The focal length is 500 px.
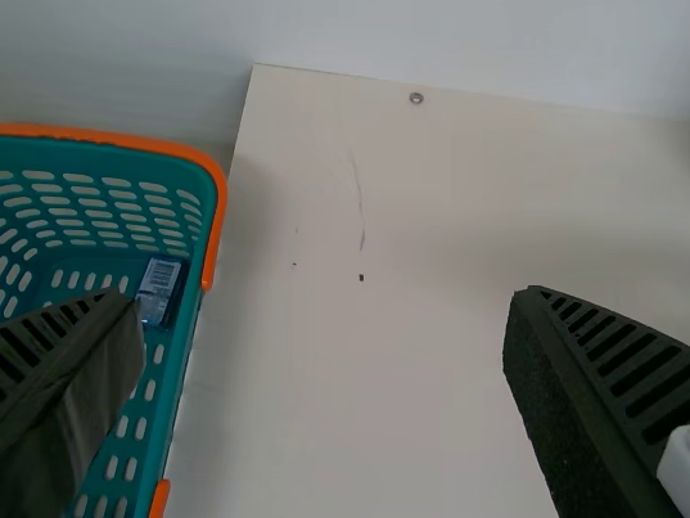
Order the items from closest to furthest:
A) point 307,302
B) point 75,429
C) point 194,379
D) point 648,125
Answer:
1. point 75,429
2. point 194,379
3. point 307,302
4. point 648,125

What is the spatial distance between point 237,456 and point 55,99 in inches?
18.86

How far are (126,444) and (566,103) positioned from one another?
56.8 cm

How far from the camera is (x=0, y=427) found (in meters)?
0.073

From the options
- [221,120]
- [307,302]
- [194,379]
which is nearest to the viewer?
[194,379]

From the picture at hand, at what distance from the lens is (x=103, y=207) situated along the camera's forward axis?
490 mm

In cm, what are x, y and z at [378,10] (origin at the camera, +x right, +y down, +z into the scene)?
(3.1, -22.6, 45.3)

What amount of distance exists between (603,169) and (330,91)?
0.287m

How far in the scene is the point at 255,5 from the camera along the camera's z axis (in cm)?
46.0

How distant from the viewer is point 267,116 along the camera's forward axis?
491mm

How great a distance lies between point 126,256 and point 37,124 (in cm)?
22.6

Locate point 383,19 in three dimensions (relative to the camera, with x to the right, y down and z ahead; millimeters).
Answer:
(36, -221, 460)

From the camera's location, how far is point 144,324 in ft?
1.722

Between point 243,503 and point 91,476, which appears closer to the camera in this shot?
point 243,503

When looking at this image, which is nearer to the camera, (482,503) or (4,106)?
(482,503)

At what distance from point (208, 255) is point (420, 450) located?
212 mm

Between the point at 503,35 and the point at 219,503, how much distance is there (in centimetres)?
45.9

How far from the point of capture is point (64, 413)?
3.26 inches

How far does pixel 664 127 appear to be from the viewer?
0.526 meters

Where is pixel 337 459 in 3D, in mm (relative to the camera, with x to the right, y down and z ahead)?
(-5, 146, 365)

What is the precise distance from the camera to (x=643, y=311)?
432 mm

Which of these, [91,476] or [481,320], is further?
[91,476]

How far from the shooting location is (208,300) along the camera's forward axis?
40.9 cm
